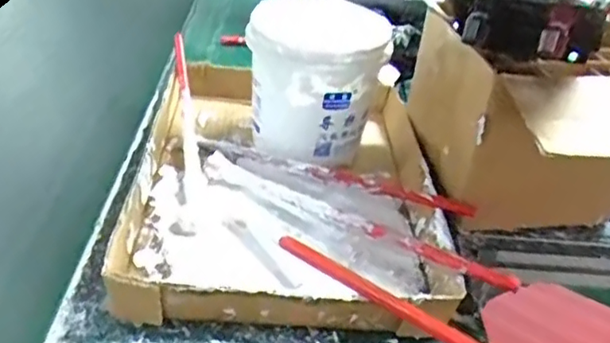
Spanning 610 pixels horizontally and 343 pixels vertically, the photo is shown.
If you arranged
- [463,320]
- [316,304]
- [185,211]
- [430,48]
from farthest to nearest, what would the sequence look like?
[430,48]
[185,211]
[463,320]
[316,304]

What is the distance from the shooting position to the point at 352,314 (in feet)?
1.327

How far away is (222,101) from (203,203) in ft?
0.608

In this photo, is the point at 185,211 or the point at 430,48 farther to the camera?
the point at 430,48

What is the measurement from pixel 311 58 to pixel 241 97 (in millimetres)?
157

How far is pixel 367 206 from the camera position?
529 mm

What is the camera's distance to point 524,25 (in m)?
0.416

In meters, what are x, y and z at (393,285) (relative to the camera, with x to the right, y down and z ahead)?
(0.066, 0.085, 0.458)

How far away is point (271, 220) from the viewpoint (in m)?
0.495

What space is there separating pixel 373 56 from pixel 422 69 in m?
0.095

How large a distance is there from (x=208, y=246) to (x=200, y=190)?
2.43 inches

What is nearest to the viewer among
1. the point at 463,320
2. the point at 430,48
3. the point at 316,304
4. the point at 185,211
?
the point at 316,304

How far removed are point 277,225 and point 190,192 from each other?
7.7 centimetres

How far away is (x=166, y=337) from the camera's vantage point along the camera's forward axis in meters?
0.396

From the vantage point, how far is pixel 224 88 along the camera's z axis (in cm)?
65.2

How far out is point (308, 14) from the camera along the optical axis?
0.570m

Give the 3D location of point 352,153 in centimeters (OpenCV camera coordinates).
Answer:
(4.7, -1.7, 60.0)

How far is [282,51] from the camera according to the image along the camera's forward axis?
506mm

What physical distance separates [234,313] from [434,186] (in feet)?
0.688

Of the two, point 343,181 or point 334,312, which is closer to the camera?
point 334,312

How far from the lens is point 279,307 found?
1.309 ft

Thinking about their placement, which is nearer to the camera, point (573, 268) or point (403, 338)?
point (403, 338)

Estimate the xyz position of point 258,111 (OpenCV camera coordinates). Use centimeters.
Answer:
(-4.3, -5.6, 56.6)
